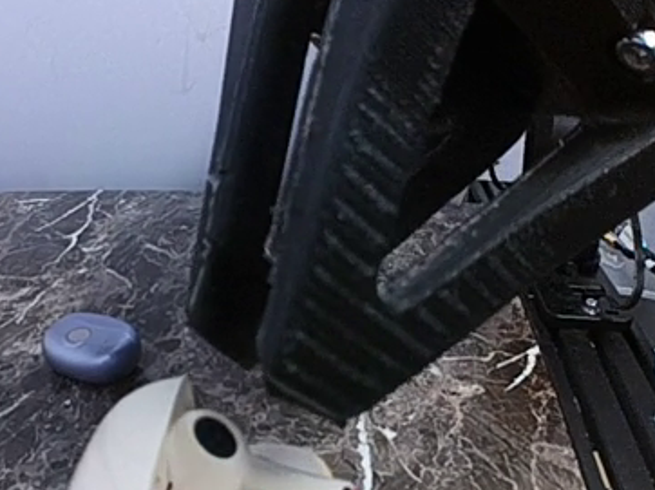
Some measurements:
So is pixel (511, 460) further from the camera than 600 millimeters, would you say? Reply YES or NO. NO.
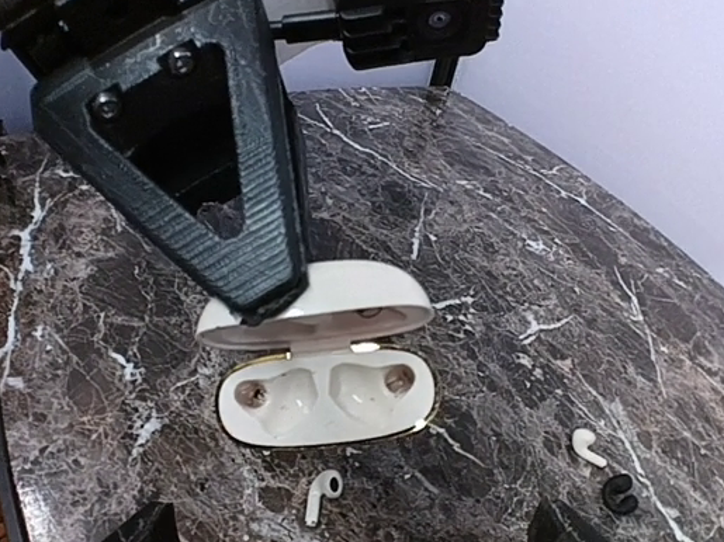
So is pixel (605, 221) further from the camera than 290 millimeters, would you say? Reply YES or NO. YES.
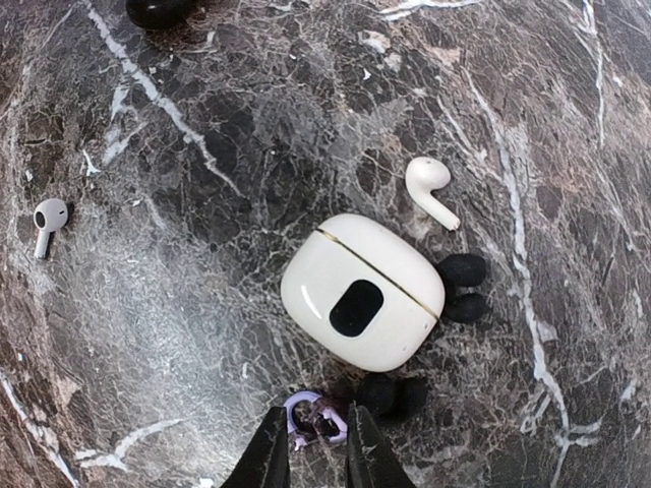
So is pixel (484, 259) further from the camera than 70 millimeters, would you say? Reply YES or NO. YES.
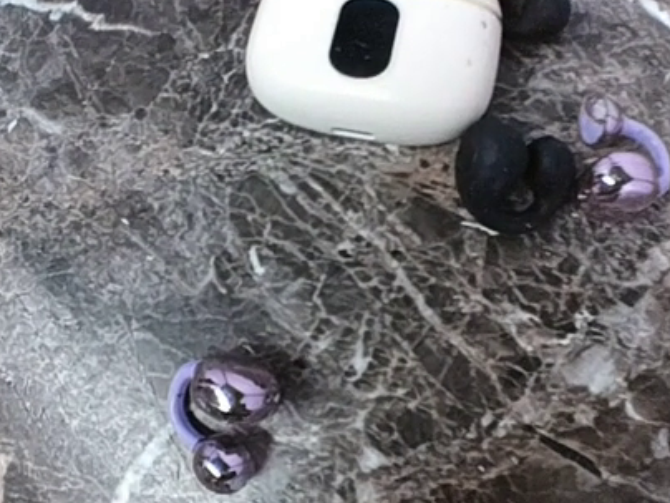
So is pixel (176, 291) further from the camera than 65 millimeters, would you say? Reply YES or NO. YES.
